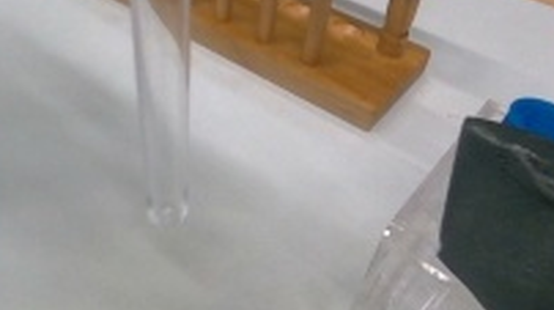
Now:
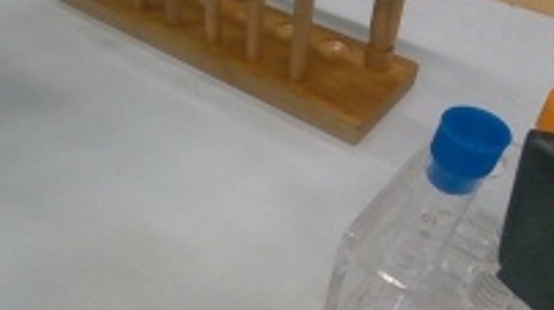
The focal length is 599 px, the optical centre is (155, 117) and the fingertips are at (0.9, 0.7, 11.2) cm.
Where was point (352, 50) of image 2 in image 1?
[365, 34]
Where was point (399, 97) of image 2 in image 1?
[410, 83]
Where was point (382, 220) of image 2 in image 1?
[423, 212]
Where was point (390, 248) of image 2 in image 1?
[431, 240]
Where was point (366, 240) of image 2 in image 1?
[408, 231]
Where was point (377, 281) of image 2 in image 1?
[411, 272]
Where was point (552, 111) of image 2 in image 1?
out of view
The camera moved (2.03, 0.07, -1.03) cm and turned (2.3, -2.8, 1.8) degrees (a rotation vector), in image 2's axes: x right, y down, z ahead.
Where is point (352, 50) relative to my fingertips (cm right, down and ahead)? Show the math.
In image 1: (365, 34)
Lens distortion: small
Without the rotation = (365, 34) rotated by (-2.3, 2.8, -1.8) degrees = (395, 50)
Shift in x = 395 - 352 = 43 px
Pixels from centre = 395 - 155 = 240 px
Depth = (focal length * move right - pixels from centre * move ahead) / shift = (599 * 2.03 - 240 * (-1.03)) / 43 = (1215.97 - (-247.2)) / 43 = 1463.17 / 43 = 34.0 cm
Right of the camera = (x - centre x) * depth / focal length = (352 - 155) * 34.0 / 599 = 11.2 cm
Down from the camera = (y - centre y) * depth / focal length = (50 - 117) * 34.0 / 599 = -3.8 cm
Offset = (right, down, depth) - fingertips = (11.2, -3.8, 34.0) - (0.9, 0.7, 11.2) = (10.3, -4.5, 22.8) cm
If I closed now, would that point be between the fingertips? no
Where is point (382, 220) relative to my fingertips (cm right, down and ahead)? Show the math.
In image 1: (423, 212)
Lens distortion: small
Without the rotation = (423, 212) rotated by (-2.3, 2.8, -1.8) degrees = (464, 230)
Shift in x = 464 - 382 = 82 px
Pixels from centre = 464 - 155 = 309 px
Depth = (focal length * move right - pixels from centre * move ahead) / shift = (599 * 2.03 - 309 * (-1.03)) / 82 = (1215.97 - (-318.27)) / 82 = 1534.24 / 82 = 18.7 cm
Right of the camera = (x - centre x) * depth / focal length = (382 - 155) * 18.7 / 599 = 7.1 cm
Down from the camera = (y - centre y) * depth / focal length = (220 - 117) * 18.7 / 599 = 3.2 cm
Offset = (right, down, depth) - fingertips = (7.1, 3.2, 18.7) - (0.9, 0.7, 11.2) = (6.2, 2.5, 7.5) cm
If I closed now, would that point be between the fingertips? no
